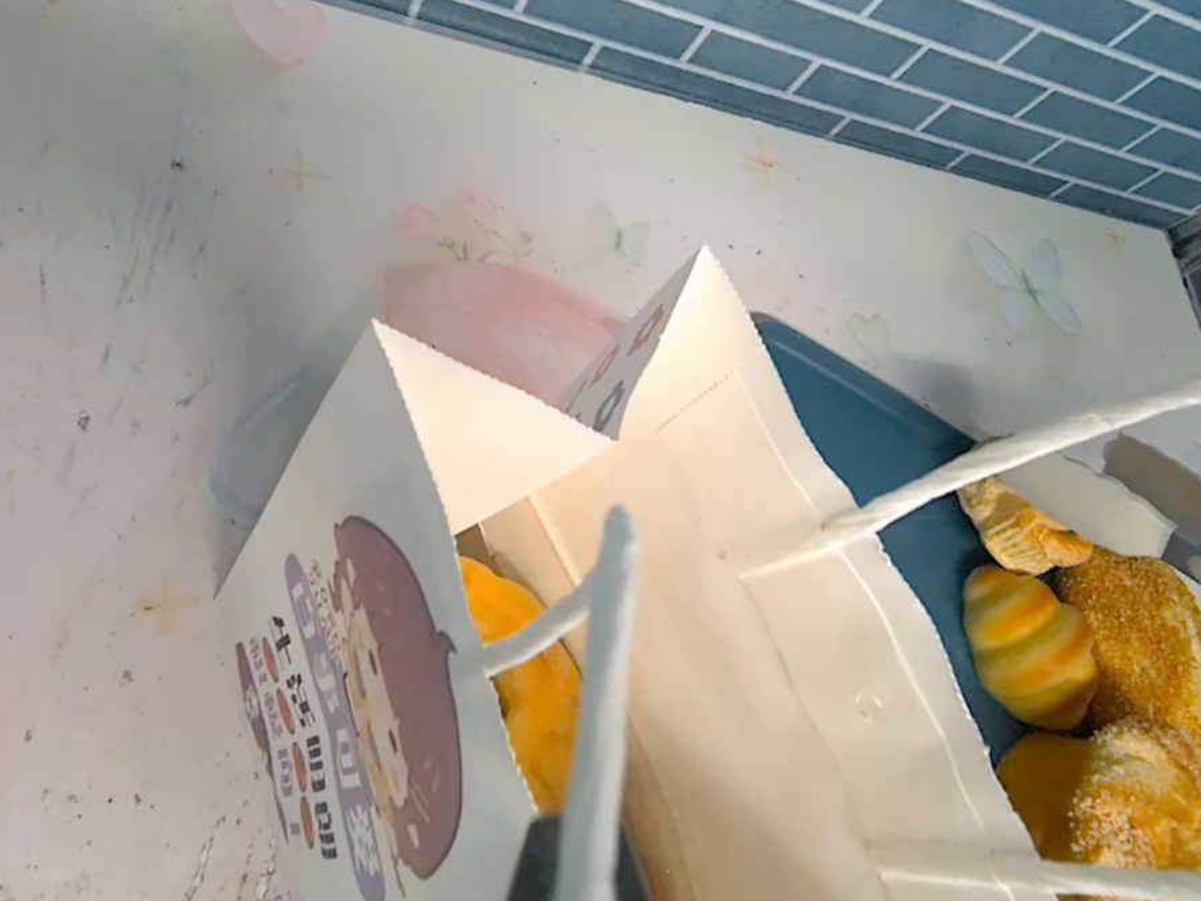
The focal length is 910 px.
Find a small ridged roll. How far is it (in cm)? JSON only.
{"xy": [1025, 631], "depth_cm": 52.3}
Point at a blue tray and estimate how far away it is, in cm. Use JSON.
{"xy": [843, 394], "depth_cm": 60.6}
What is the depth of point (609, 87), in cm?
61.2
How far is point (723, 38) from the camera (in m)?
0.626
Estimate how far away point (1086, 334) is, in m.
0.751
